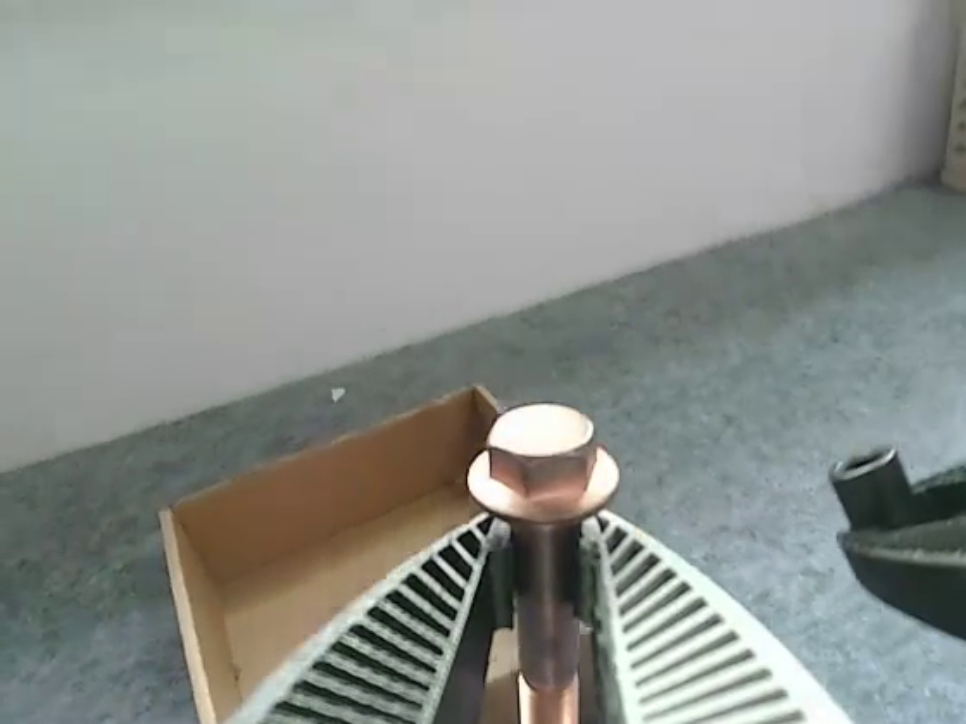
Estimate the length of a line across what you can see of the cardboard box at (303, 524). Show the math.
True size ≈ 15.8 cm
Edges: (180, 628), (466, 389)
Size in pixels = sqrt((466 - 180)^2 + (628 - 389)^2) = 373 px
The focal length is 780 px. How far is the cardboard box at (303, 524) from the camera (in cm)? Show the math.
Depth = focal length * true size / size in pixels = 780 * 15.8 / 373 = 33.0 cm
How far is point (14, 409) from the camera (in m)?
0.432
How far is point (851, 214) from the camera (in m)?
0.600
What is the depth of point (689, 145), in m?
0.519
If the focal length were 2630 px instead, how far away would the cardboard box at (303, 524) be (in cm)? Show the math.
Depth = focal length * true size / size in pixels = 2630 * 15.8 / 373 = 111.4 cm
